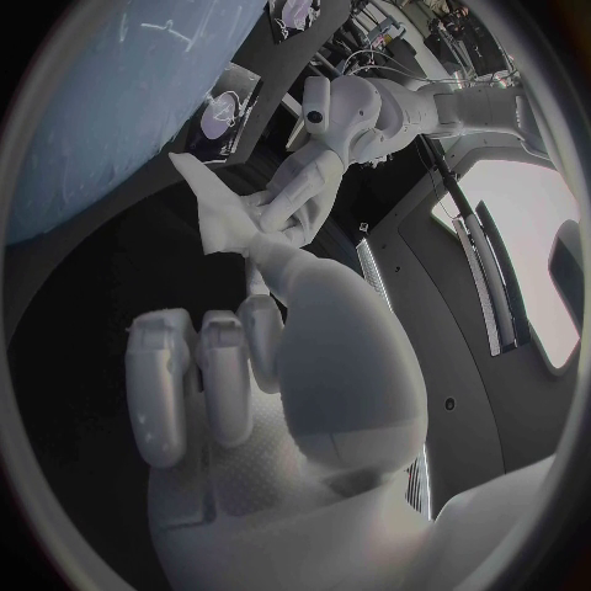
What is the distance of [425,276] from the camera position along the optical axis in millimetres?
1553

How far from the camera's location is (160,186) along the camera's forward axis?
0.237m

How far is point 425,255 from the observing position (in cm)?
162.1
